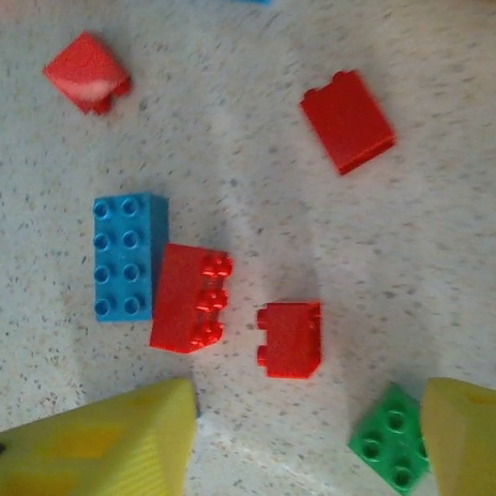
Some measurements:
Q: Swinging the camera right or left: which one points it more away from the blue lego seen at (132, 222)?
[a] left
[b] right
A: b
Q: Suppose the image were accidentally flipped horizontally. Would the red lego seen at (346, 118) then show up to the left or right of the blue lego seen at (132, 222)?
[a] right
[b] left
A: b
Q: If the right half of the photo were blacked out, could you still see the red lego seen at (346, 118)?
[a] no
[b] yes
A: a
